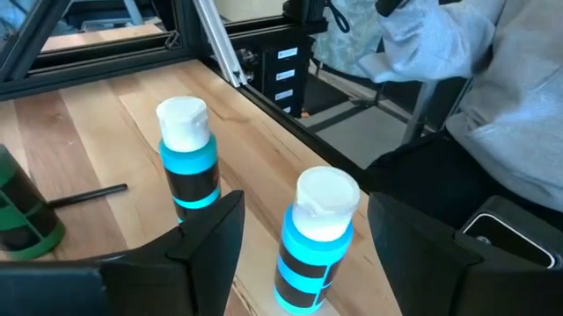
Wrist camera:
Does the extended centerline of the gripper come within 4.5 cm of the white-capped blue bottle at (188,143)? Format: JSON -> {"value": false}
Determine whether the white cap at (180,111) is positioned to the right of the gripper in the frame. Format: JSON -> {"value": false}
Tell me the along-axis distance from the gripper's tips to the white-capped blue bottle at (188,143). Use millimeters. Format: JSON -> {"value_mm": 56}
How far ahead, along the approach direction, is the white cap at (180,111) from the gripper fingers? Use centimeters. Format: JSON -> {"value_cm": 5.8}
